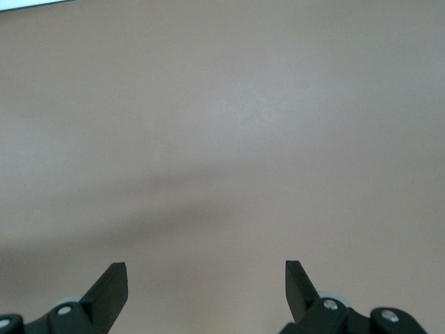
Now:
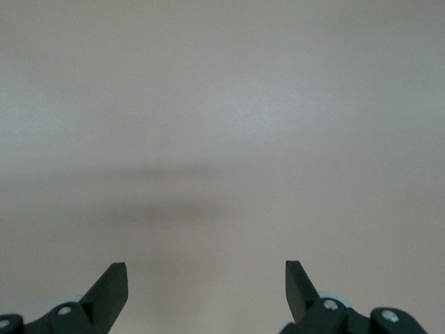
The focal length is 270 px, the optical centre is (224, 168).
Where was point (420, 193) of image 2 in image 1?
[434, 168]
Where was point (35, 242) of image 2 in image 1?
[58, 277]
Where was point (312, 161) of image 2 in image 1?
[319, 154]
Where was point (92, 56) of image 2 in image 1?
[84, 86]
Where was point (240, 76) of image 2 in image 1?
[233, 81]
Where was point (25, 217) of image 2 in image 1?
[44, 254]
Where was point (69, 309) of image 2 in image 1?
on the gripper
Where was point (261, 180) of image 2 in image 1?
[271, 181]
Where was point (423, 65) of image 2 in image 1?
[416, 39]
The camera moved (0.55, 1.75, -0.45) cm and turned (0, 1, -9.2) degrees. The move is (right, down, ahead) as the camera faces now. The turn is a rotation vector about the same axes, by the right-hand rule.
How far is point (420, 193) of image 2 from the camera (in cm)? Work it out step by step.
Match in image 1: (434, 168)
Lens distortion: small
With the camera's turn undone = (434, 168) rotated by (0, -1, 9.2) degrees = (424, 201)
Disparity in y = 201 - 193 = 8 px, too small to triangulate
Depth by eye ~ 62.2 cm
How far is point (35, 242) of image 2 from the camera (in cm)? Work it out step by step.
Match in image 1: (58, 277)
Lens distortion: small
With the camera's turn undone = (58, 277) rotated by (0, -1, 9.2) degrees = (36, 250)
Disparity in y = 250 - 242 = 8 px, too small to triangulate
Depth by eye ~ 63.2 cm
